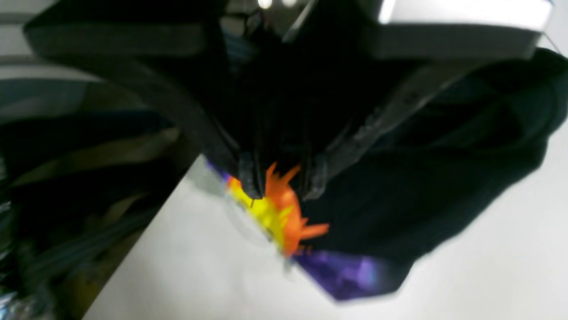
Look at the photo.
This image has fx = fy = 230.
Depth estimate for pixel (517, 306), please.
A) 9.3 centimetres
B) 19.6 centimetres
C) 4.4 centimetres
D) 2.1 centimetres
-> B)
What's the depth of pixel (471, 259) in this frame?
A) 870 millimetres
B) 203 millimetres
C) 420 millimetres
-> B)
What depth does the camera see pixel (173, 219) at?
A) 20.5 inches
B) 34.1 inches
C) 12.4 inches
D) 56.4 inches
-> C)
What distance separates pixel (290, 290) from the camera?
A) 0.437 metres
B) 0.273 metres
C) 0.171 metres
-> B)
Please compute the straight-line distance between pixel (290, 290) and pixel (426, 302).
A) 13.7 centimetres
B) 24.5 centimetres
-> A)
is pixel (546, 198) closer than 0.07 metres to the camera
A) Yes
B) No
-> B)
